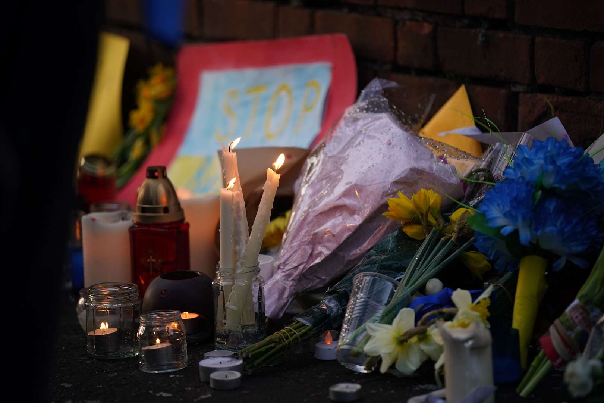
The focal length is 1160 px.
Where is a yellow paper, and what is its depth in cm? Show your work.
Location: (106, 97)
Opposite edges: (99, 153), (115, 34)
Size in pixels = sqrt((115 - 99)^2 + (153 - 34)^2) = 120 px
Actual size ≈ 26.0 cm
Depth = focal length * actual size / size in pixels = 1160 * 26.0 / 120 = 251.3 cm
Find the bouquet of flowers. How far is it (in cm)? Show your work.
Location: (145, 121)
Opposite edges: (119, 187), (166, 68)
Size in pixels = sqrt((166 - 119)^2 + (187 - 68)^2) = 128 px
Actual size ≈ 27.0 cm
Depth = focal length * actual size / size in pixels = 1160 * 27.0 / 128 = 244.7 cm
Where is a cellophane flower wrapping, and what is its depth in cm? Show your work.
Location: (352, 193)
Opposite edges: (267, 315), (421, 110)
Size in pixels = sqrt((421 - 267)^2 + (315 - 110)^2) = 256 px
Actual size ≈ 33.9 cm
Depth = focal length * actual size / size in pixels = 1160 * 33.9 / 256 = 153.6 cm
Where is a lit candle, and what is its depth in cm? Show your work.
Location: (238, 199)
Opposite edges: (229, 143), (239, 261)
Size in pixels = sqrt((239 - 229)^2 + (261 - 143)^2) = 118 px
Actual size ≈ 14.4 cm
Depth = focal length * actual size / size in pixels = 1160 * 14.4 / 118 = 141.6 cm
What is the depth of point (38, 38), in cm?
104.5
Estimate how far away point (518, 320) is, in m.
1.321
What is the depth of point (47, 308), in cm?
110.8
